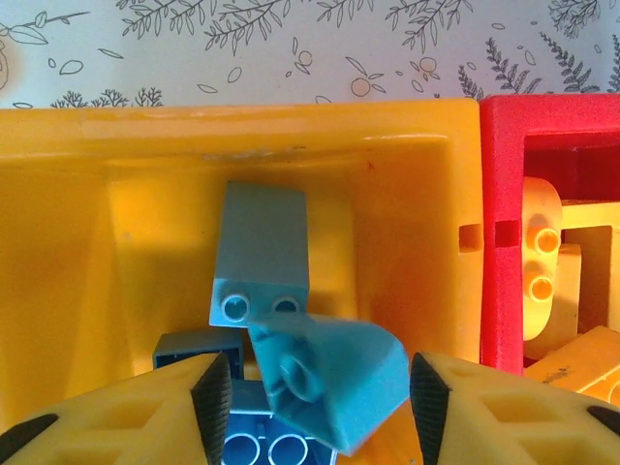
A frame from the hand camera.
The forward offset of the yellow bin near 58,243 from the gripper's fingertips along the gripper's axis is 0.017 m.
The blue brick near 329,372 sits 0.097 m from the camera.
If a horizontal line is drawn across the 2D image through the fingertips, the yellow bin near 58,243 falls above it.
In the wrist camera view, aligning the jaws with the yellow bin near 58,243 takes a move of 0.069 m to the left and 0.027 m up.
